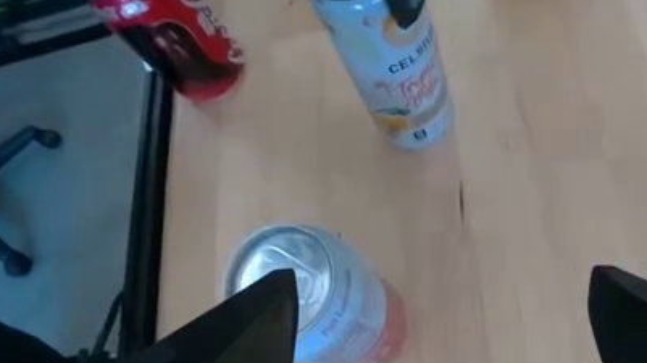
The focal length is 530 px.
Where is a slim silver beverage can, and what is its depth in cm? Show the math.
Location: (389, 54)
Endpoints: (343, 60), (428, 15)
Size in the image = √((428 − 343)² + (60 − 15)²) = 96 px
Actual size ≈ 5.3 cm
Depth = focal length × actual size ÷ size in the image = 530 × 5.3 ÷ 96 = 29.3 cm
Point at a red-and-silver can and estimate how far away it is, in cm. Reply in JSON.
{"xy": [149, 5], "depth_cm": 34.7}
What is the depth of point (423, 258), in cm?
35.2
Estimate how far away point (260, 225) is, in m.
0.391
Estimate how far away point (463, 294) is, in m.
0.336
